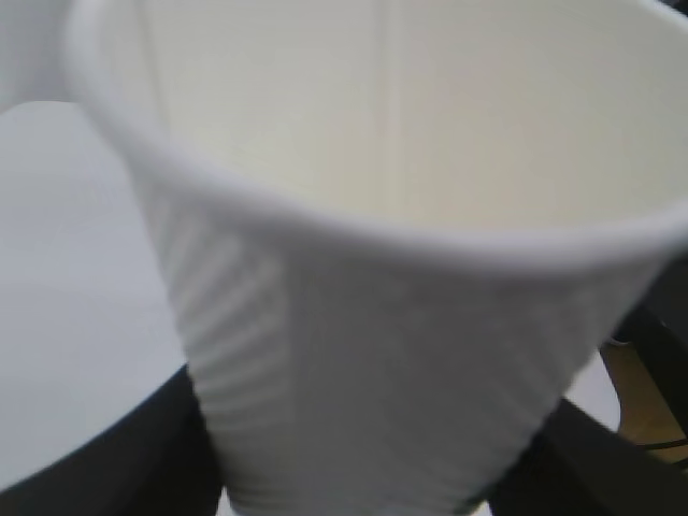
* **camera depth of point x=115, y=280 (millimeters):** 371
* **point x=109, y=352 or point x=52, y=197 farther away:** point x=52, y=197
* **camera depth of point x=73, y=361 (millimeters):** 310
